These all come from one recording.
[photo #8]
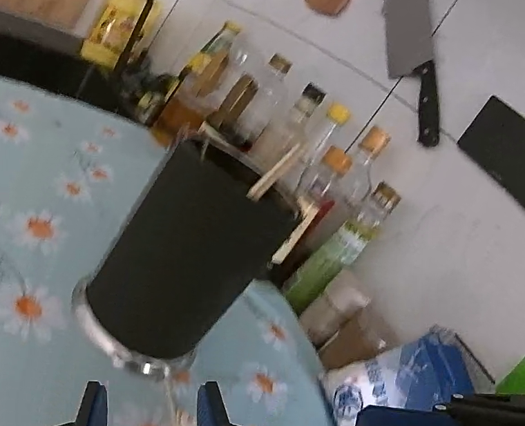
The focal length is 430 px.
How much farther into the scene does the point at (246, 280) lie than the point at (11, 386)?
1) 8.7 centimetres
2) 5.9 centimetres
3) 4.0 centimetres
1
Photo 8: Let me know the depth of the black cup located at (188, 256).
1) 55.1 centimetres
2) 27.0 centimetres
2
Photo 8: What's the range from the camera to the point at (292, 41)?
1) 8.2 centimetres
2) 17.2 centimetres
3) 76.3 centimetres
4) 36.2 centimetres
3
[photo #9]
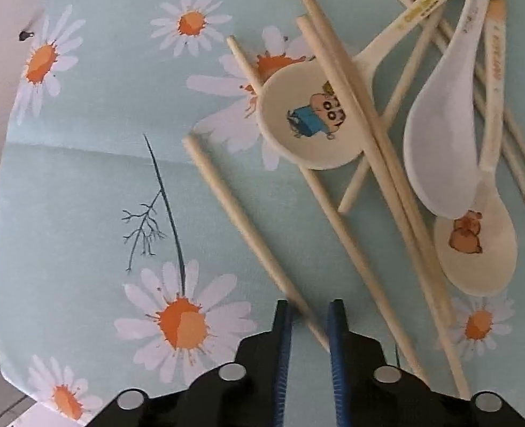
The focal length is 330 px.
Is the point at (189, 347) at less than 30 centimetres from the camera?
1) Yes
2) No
1
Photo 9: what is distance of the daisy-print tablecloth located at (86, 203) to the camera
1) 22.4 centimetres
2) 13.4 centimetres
2
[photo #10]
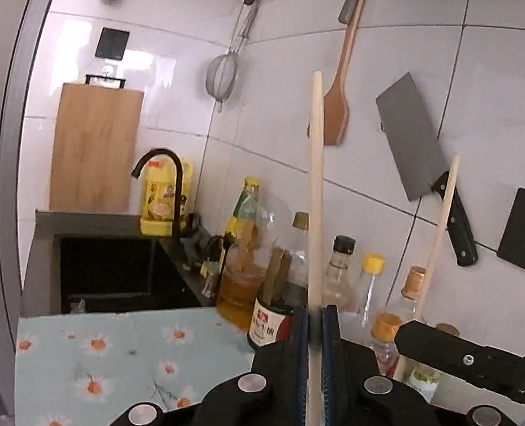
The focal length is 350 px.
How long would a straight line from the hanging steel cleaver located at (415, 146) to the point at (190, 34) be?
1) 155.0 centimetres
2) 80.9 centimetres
2
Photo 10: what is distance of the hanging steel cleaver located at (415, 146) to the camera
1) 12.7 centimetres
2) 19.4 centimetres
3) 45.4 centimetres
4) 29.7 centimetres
3
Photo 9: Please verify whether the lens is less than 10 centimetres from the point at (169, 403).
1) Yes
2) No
1
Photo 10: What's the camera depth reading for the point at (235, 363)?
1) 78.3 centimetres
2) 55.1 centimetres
2
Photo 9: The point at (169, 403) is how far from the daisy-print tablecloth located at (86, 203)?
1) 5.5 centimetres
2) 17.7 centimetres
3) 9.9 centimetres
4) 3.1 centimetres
3
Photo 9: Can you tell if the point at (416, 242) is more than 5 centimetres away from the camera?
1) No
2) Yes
2
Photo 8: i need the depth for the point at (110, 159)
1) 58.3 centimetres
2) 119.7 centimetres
1
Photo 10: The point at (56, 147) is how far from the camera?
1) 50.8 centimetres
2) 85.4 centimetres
2
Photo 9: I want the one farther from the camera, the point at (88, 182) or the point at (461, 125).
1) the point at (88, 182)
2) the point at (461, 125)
1
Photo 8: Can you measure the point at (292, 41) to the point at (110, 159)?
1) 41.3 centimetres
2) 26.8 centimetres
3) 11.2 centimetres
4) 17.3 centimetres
1
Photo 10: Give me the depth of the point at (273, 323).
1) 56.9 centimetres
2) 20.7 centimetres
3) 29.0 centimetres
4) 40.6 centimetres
1
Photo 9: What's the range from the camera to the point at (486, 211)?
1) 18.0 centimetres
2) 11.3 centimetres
2
